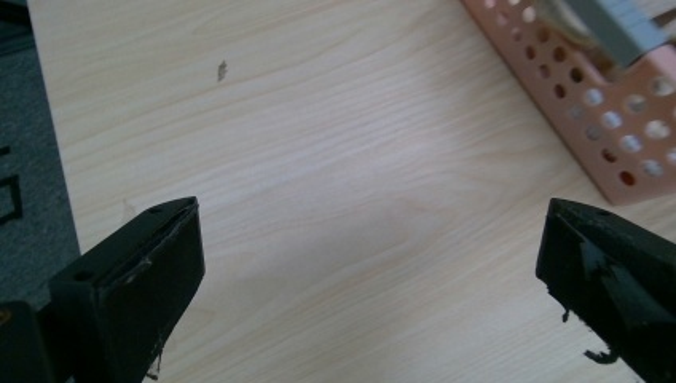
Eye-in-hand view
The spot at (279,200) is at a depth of 205 mm.
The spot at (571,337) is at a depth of 183 mm.
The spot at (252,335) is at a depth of 183 mm.
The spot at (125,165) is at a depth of 211 mm.
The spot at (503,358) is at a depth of 180 mm.
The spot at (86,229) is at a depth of 199 mm.
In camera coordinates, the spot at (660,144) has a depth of 159 mm.
